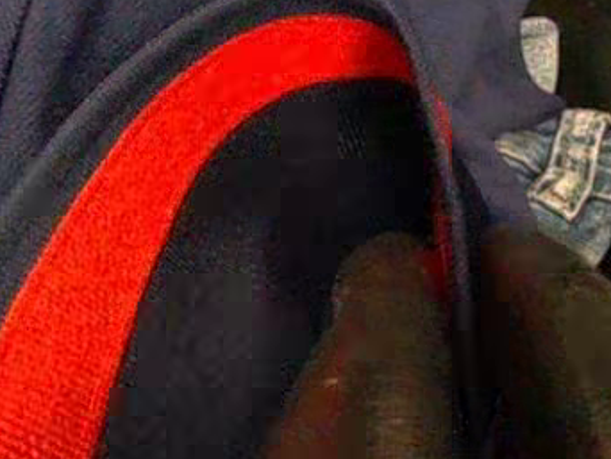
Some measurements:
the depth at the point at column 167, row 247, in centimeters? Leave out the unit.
8.5
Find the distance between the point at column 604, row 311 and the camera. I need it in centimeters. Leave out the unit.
6.5
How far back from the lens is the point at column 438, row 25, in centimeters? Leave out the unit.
14.8
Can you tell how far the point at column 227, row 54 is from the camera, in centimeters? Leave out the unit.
9.3
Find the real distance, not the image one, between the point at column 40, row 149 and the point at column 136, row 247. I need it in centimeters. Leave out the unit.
1.7
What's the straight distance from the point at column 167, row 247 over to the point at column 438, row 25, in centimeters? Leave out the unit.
8.8
